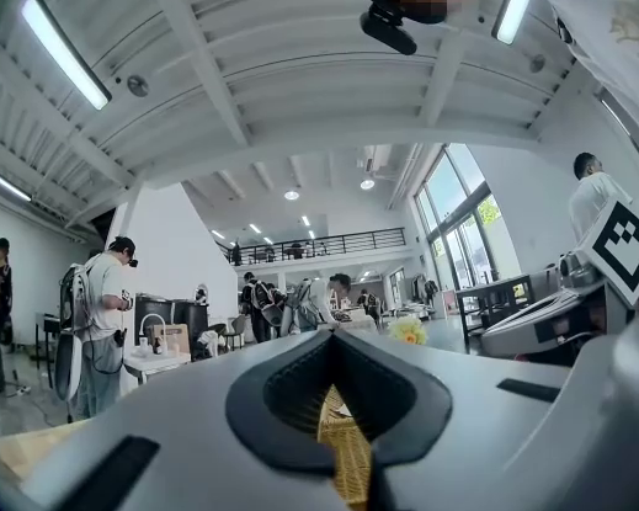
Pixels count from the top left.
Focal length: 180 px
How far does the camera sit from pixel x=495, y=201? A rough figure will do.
Roughly 246 cm.
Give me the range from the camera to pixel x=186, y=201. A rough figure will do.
The camera is 307 cm from pixel x=186, y=201.
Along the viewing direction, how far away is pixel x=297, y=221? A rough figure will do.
Around 629 cm.
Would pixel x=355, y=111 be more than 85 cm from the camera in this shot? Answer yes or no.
Yes
